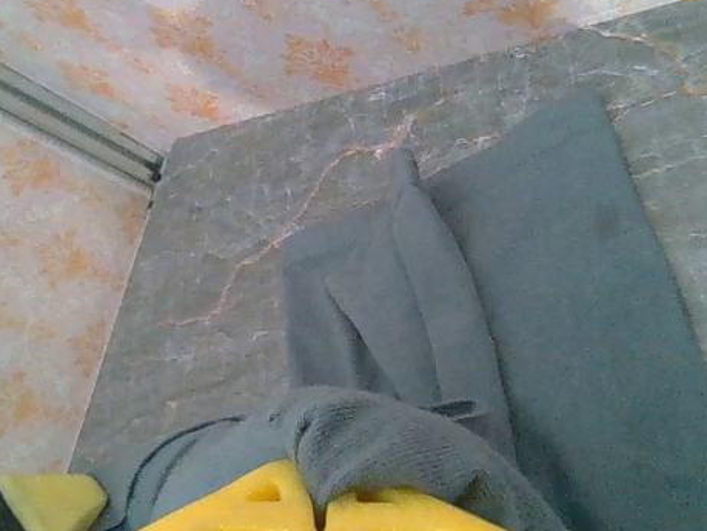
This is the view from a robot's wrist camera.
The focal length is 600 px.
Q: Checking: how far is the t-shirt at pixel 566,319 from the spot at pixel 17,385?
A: approximately 49.0 cm
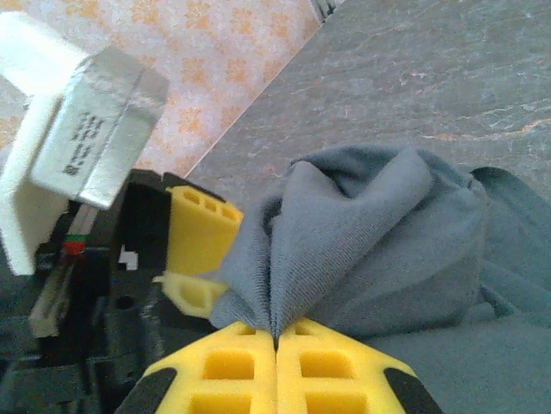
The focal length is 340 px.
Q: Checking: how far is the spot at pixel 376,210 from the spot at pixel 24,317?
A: approximately 10.9 cm
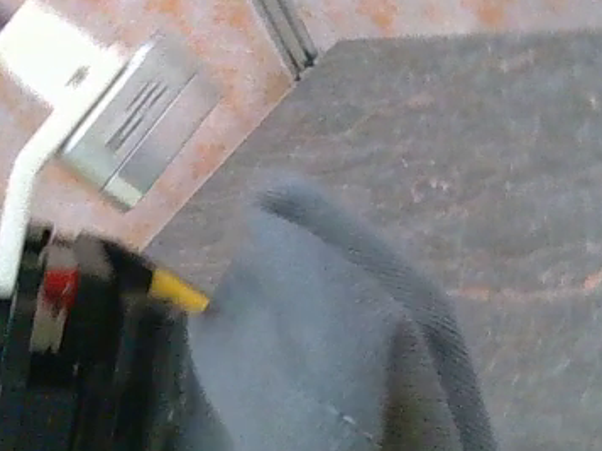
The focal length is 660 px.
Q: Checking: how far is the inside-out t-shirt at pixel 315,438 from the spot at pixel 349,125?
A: approximately 63.4 cm
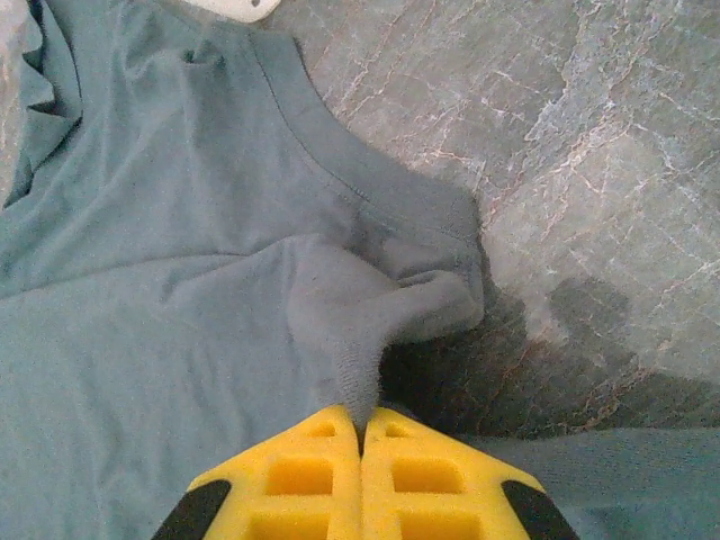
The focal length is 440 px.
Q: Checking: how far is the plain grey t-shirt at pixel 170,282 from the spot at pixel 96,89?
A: approximately 19.9 cm
